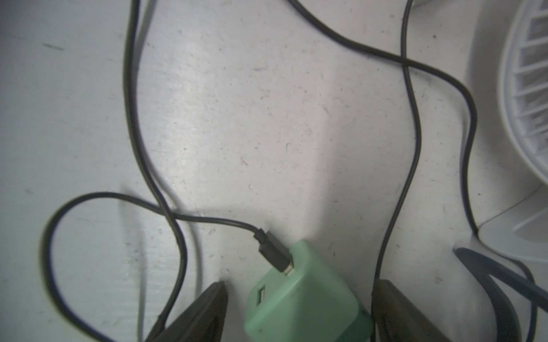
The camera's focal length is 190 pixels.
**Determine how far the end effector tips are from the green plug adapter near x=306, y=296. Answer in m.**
0.02 m

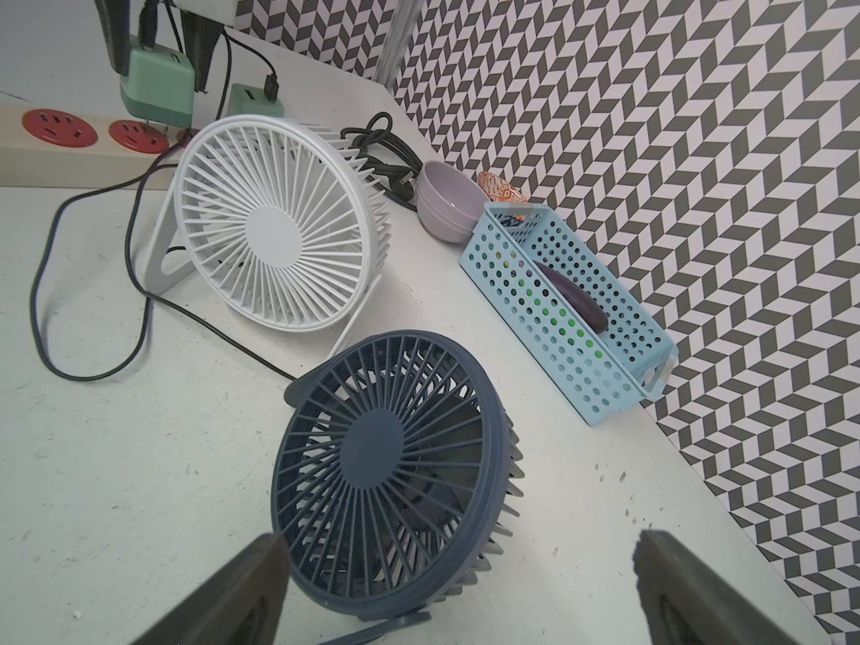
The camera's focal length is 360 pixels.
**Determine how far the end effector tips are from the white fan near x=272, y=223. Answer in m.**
0.21 m

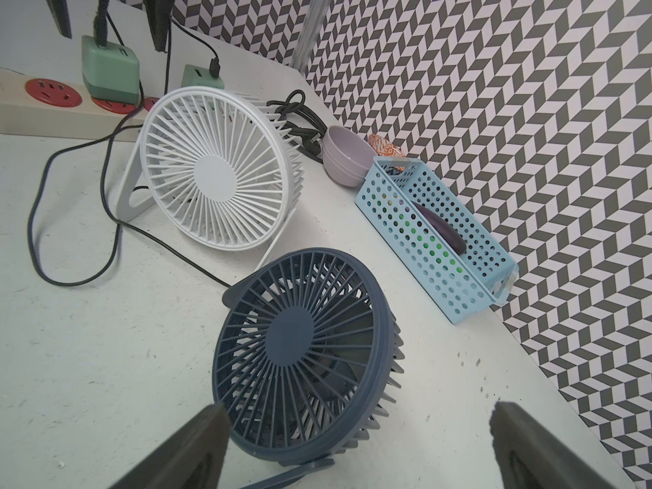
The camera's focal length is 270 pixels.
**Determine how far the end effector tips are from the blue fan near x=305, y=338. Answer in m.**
0.08 m

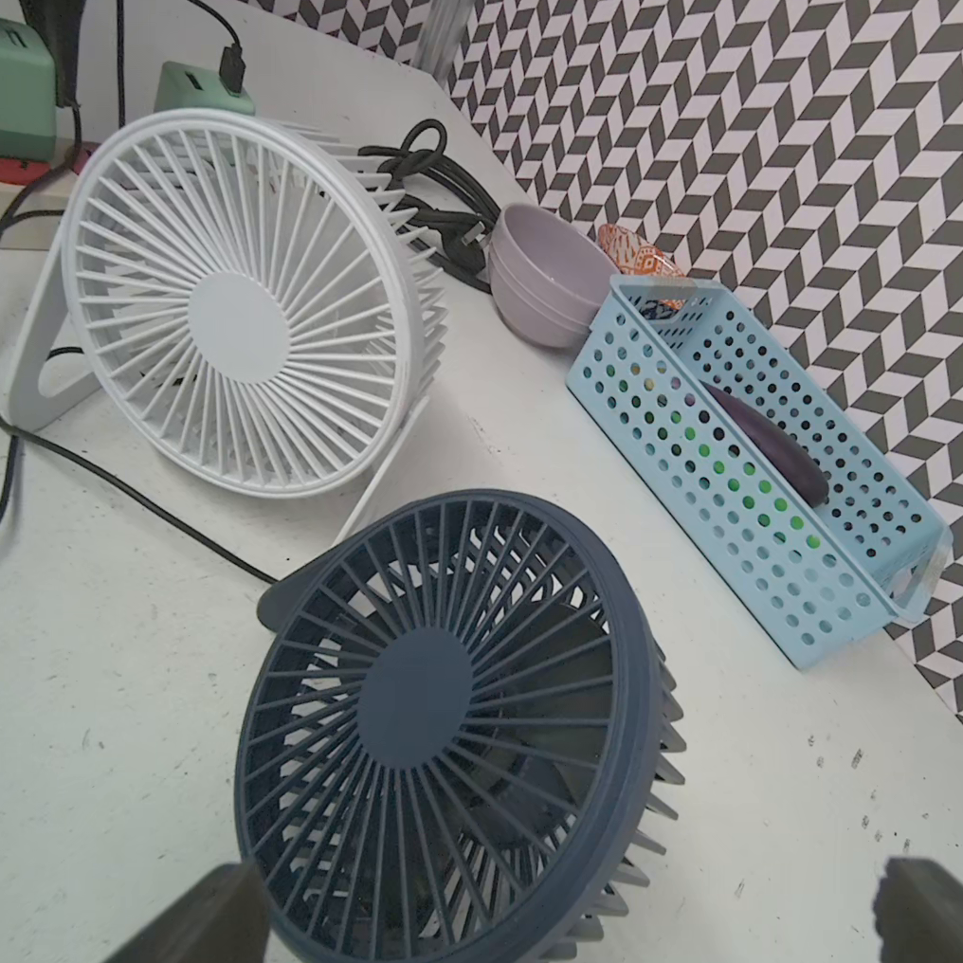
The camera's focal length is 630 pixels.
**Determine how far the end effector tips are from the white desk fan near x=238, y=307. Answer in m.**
0.21 m

